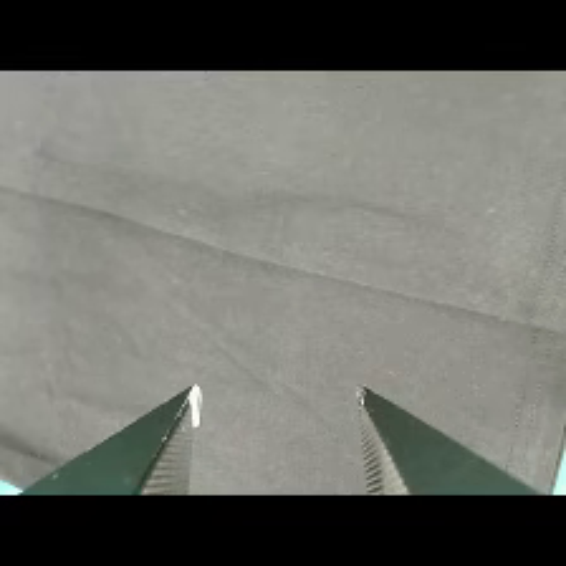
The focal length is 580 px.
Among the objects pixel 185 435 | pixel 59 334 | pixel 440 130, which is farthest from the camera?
pixel 59 334

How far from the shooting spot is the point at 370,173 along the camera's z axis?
1.017 ft

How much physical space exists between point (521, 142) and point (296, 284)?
0.441ft

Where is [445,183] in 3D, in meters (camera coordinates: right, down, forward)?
(0.103, -0.067, 0.297)

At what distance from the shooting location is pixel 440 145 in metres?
0.295

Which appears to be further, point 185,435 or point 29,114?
point 29,114

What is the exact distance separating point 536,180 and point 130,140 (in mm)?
231

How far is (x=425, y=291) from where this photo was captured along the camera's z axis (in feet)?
1.015

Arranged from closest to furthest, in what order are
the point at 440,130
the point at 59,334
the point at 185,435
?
the point at 185,435, the point at 440,130, the point at 59,334

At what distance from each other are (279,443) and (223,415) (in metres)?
0.040

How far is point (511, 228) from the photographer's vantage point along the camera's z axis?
0.289m

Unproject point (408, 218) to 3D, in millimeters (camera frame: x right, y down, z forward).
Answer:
(86, -51, 306)

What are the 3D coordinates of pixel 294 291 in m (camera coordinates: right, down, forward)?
(0.028, -0.013, 0.337)

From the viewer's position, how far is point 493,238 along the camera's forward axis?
0.293 meters

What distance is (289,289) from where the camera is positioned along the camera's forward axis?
338 millimetres

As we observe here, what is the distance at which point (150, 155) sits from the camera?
0.357 meters

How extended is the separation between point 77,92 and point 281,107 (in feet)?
0.453

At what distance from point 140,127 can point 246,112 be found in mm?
70

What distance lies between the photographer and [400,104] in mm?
300

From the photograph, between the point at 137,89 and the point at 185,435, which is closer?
the point at 185,435

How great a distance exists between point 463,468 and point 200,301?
0.256 metres

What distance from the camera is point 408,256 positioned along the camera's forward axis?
309mm
